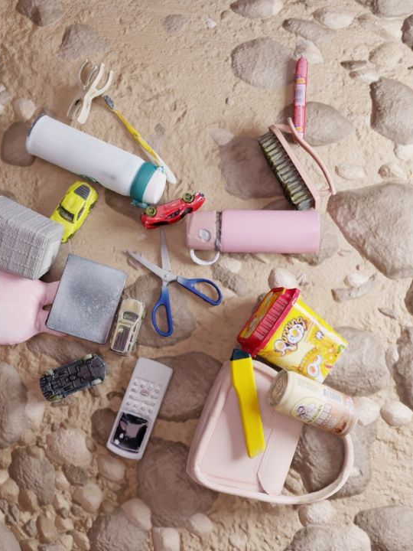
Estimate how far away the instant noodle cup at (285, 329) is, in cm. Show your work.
Edge pixels: (254, 309), (335, 362)
Physical size ≈ 14.0 cm
Apparent size = √((335 − 254)² + (362 − 309)²) = 97 px
Focal length ≈ 700 px
Distance = focal length × physical size / apparent size = 700 × 14.0 / 97 = 101.0 cm
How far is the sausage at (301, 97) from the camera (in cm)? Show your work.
Edge pixels: (302, 55), (298, 136)
Physical size ≈ 12.8 cm
Apparent size = √((302 − 298)² + (136 − 55)²) = 81 px
Distance = focal length × physical size / apparent size = 700 × 12.8 / 81 = 110.6 cm
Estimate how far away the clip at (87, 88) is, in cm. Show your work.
Edge pixels: (98, 64), (81, 125)
Physical size ≈ 10.1 cm
Apparent size = √((98 − 81)² + (125 − 64)²) = 63 px
Distance = focal length × physical size / apparent size = 700 × 10.1 / 63 = 112.2 cm
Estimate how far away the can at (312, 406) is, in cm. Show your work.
Edge pixels: (270, 385), (356, 422)
Physical size ≈ 12.9 cm
Apparent size = √((356 − 270)² + (422 − 385)²) = 94 px
Distance = focal length × physical size / apparent size = 700 × 12.9 / 94 = 96.1 cm
